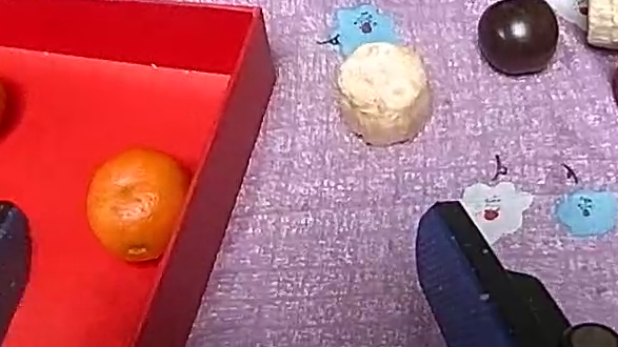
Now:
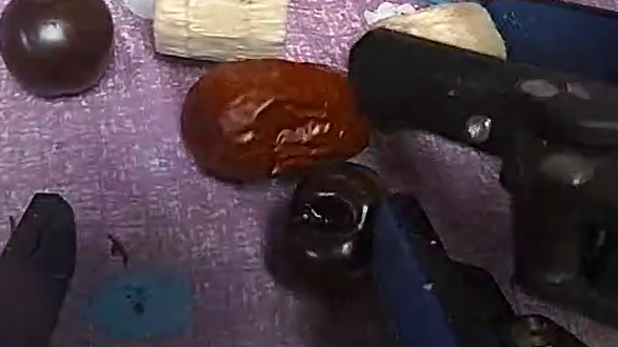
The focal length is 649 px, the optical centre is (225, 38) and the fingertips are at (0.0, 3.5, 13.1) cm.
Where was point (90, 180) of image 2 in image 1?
[549, 129]
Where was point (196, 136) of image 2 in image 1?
out of view
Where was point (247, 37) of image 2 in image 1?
out of view
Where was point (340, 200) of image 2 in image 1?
out of view
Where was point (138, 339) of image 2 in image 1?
[588, 233]
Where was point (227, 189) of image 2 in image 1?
out of view
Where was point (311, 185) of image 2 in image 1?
out of view
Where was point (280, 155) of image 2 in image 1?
out of view
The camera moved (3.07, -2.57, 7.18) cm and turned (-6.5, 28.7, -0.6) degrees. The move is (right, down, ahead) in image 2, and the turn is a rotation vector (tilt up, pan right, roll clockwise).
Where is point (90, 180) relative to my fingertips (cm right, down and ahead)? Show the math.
Match in image 1: (549, 129)
Lens distortion: noticeable, but triangulation still works here
Corrected for the turn = (549, 129) rotated by (6.5, -28.7, 0.6) degrees = (198, 49)
Parallax in y = 49 - 180 = -131 px
Pixels from centre = 49 - 38 = 11 px
Depth = (focal length * move down - pixels from centre * move ahead) / parallax = (649 * (-2.57) - 11 * 7.18) / (-131) = (-1667.93 - 78.98) / (-131) = -1746.91 / (-131) = 13.3 cm
Right of the camera = (x - centre x) * depth / focal length = (90 - 225) * 13.3 / 649 = -2.8 cm
Down from the camera = (y - centre y) * depth / focal length = (180 - 38) * 13.3 / 649 = 2.9 cm
From the fingertips = (right, down, depth) - fingertips = (-2.8, 2.9, 13.3) - (0.0, 3.5, 13.1) = (-2.8, -0.6, 0.2) cm
If I closed now, would that point be between the fingertips? maybe
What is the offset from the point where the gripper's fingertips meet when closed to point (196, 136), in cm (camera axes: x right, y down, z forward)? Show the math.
Match in image 1: out of view, so can't triangulate
Depth by eye ~ 13.9 cm
Right of the camera = (x - centre x) * depth / focal length = (196 - 225) * 13.9 / 649 = -0.6 cm
Down from the camera = (y - centre y) * depth / focal length = (136 - 38) * 13.9 / 649 = 2.1 cm
From the fingertips = (right, down, depth) - fingertips = (-0.6, 2.1, 13.9) - (0.0, 3.5, 13.1) = (-0.6, -1.4, 0.8) cm
If I closed now, would that point be between the fingertips? maybe
